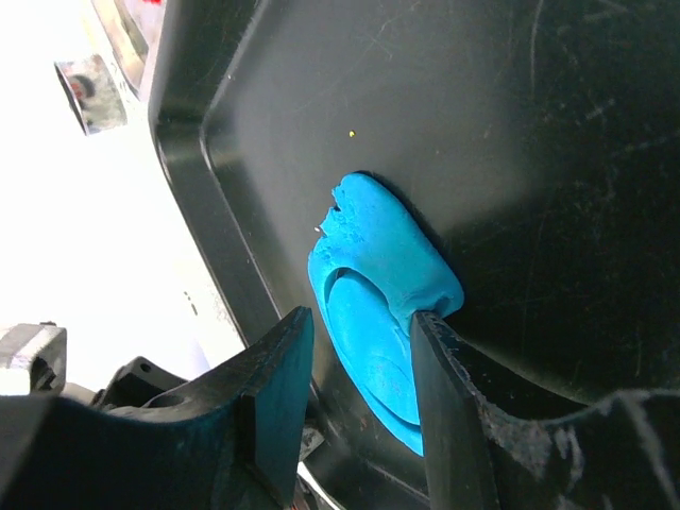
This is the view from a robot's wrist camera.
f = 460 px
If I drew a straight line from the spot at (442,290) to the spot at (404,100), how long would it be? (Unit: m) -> It comes to 0.051 meters.
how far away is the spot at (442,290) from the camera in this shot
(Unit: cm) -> It's roughly 12.5 centimeters from the lens.
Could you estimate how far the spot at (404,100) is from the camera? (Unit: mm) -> About 114 millimeters from the camera.
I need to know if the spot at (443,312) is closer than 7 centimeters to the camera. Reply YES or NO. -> NO
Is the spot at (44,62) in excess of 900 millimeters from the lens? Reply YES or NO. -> NO
